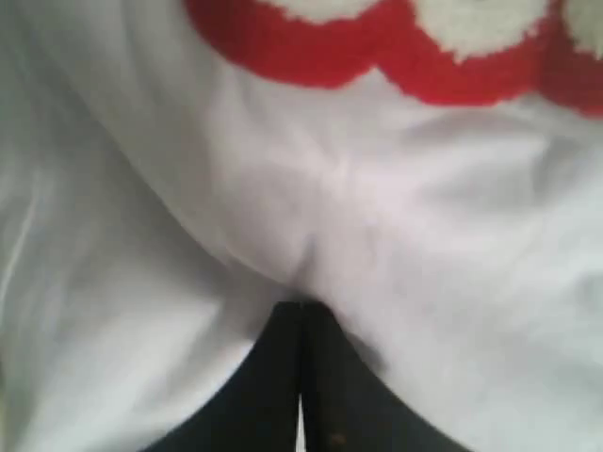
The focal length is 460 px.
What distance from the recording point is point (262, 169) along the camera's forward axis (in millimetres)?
107

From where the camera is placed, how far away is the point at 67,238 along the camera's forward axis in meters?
0.114

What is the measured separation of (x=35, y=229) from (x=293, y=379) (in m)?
0.074

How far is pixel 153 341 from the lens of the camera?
0.116 m

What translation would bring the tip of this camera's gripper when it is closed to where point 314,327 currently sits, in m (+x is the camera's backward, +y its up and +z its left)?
(0.019, 0.007, -0.004)

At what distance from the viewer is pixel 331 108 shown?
0.108 metres

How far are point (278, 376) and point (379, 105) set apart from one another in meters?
0.065

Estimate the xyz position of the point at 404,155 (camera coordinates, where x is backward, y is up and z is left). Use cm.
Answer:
(-11.0, 1.3, -2.5)

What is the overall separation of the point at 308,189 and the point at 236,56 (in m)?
0.034

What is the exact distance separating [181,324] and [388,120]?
0.071 m

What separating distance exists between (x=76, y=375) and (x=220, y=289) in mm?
41

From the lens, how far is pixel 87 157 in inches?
4.40

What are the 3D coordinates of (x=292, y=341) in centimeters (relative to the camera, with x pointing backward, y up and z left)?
(-9.5, -2.7, 0.2)

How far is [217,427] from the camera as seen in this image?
2.60 inches

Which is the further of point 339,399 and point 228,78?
point 228,78

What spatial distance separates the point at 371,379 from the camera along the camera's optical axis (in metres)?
0.082

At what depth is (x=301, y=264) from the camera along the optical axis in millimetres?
112

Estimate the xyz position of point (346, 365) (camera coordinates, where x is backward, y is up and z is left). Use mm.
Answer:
(-86, -28, -8)

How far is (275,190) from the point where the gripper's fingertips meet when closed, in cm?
3.9

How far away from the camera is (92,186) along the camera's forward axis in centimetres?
11.3

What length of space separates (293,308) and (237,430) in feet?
0.153

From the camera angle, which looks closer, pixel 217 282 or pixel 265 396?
pixel 265 396
